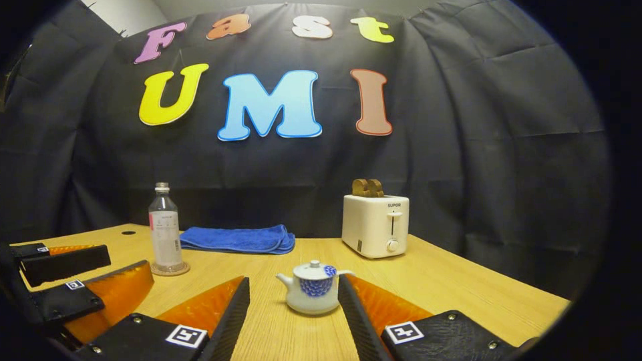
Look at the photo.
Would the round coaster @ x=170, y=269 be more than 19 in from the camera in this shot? Nope.
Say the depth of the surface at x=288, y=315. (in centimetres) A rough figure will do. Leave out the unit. 24
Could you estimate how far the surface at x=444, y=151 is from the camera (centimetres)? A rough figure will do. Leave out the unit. 68
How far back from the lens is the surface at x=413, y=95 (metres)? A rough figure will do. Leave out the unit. 0.74
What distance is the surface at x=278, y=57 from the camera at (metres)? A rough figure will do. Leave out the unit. 0.67
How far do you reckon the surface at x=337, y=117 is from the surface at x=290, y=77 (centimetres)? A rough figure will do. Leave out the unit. 23
